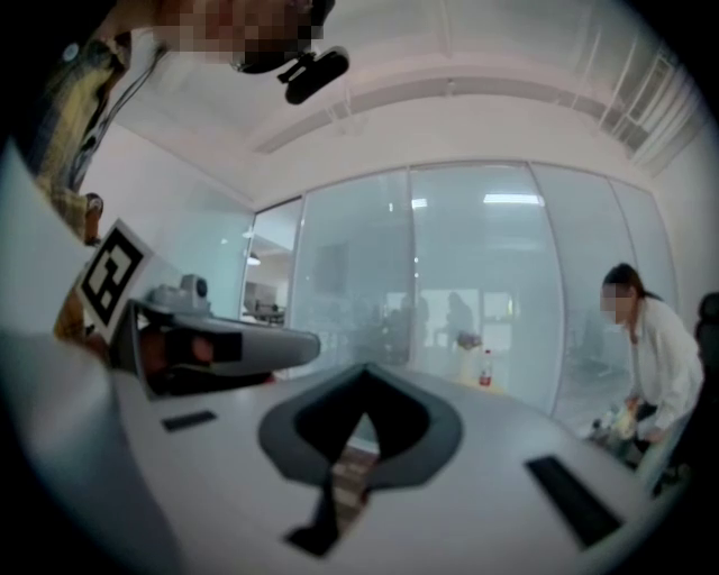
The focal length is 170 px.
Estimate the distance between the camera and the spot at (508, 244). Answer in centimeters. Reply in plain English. Somewhere near 92 cm.
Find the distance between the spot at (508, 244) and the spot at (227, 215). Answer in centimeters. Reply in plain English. It's about 273 cm.
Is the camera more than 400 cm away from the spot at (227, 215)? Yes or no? No
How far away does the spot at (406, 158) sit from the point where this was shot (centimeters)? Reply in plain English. Looks like 126 cm.
